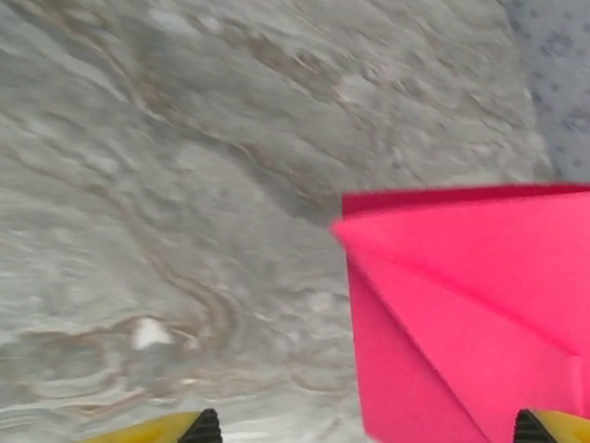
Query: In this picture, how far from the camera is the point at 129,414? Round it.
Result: 31 centimeters.
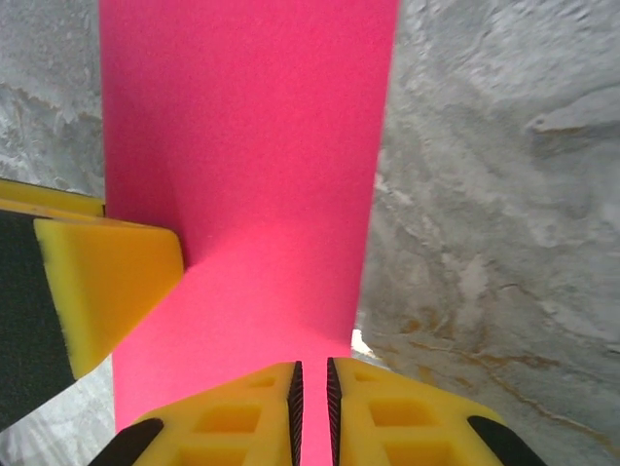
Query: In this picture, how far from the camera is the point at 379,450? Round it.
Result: 5 centimeters.
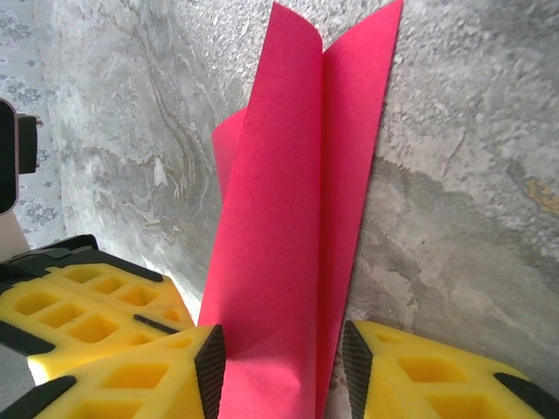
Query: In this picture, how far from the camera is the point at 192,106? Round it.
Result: 16 centimeters.
